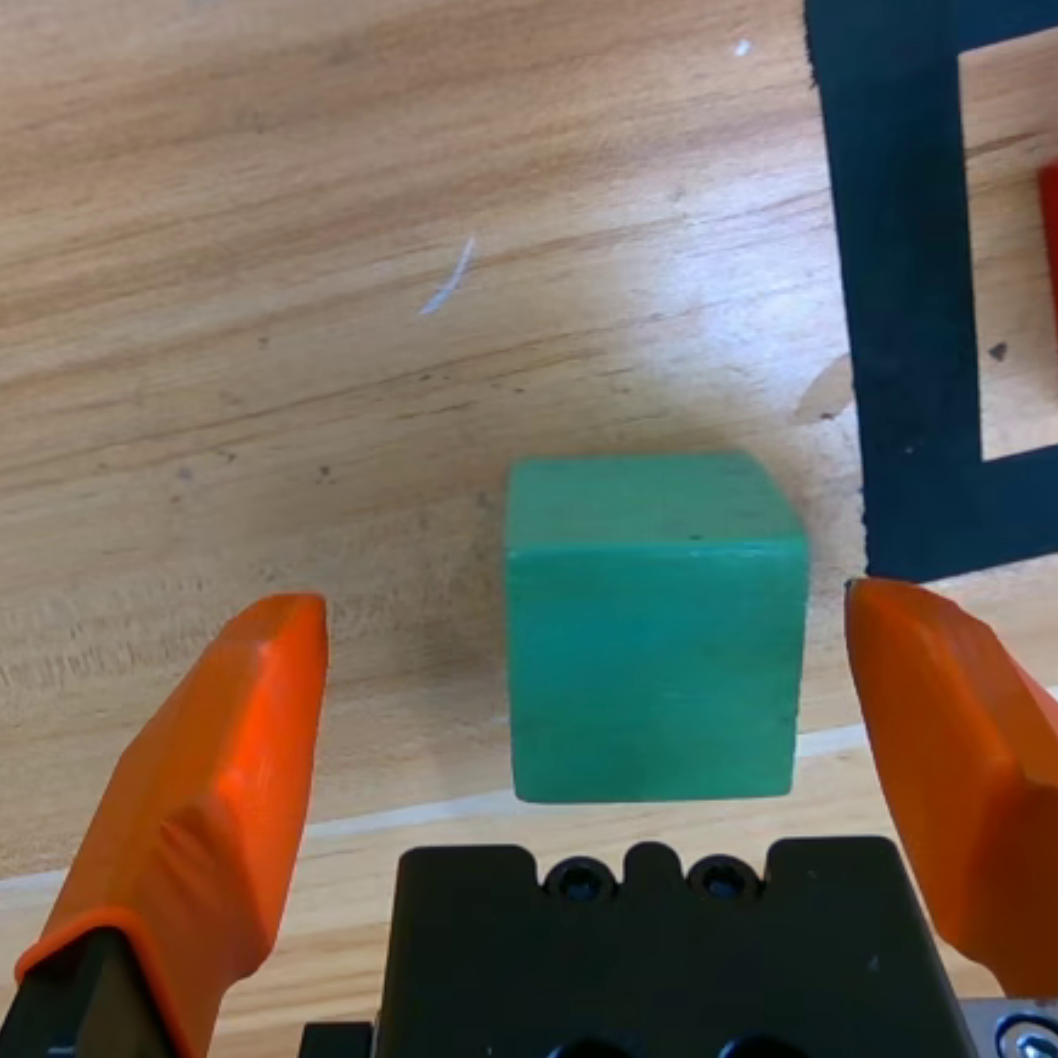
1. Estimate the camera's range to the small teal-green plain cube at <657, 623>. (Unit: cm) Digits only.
12.7
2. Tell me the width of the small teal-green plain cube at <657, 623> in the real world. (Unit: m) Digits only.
0.040
